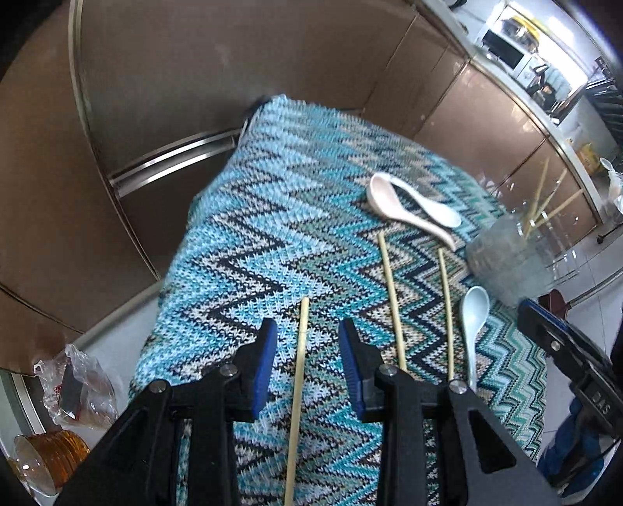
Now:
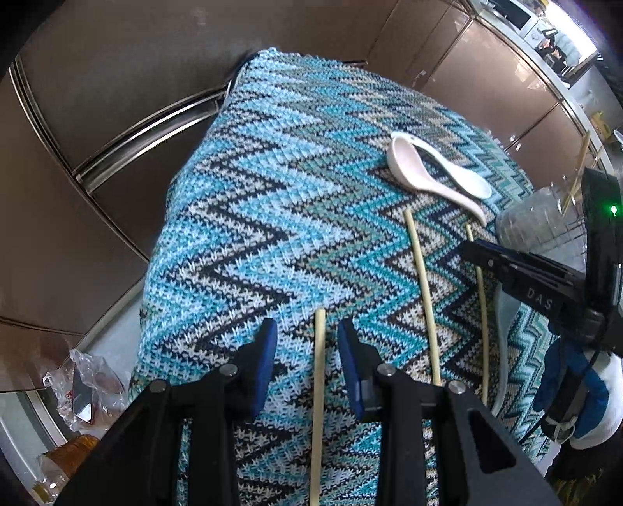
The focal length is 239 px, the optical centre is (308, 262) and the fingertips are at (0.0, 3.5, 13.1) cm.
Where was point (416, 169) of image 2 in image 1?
[390, 203]
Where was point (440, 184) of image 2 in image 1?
[413, 215]
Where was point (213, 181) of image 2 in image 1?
[233, 200]
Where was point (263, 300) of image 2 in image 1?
[263, 287]
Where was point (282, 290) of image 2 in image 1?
[278, 281]
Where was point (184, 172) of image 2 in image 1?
[208, 191]
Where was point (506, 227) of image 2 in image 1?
[475, 251]
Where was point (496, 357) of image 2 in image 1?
[464, 361]
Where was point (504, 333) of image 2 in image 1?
[472, 341]
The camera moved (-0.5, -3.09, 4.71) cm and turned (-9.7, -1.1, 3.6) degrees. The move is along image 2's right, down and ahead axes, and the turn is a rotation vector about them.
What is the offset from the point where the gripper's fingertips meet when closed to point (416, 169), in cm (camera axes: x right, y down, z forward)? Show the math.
Match in image 1: (390, 203)
Lens distortion: too large to triangulate
Estimated depth ~ 18.6 cm
Right of the camera ~ 9.6 cm
Down from the camera ~ -8.2 cm
From the fingertips = (right, down, depth) - fingertips = (9.6, -8.2, 18.6) - (0.0, 3.5, 13.1) = (9.6, -11.7, 5.5) cm
Would closing now pinch that exact spot? no
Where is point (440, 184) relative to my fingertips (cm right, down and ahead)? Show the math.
Match in image 1: (413, 215)
Lens distortion: too large to triangulate
Estimated depth ~ 19.7 cm
Right of the camera ~ 12.8 cm
Down from the camera ~ -7.5 cm
From the fingertips = (right, down, depth) - fingertips = (12.8, -7.5, 19.7) - (0.0, 3.5, 13.1) = (12.8, -11.0, 6.6) cm
Would closing now pinch that exact spot? no
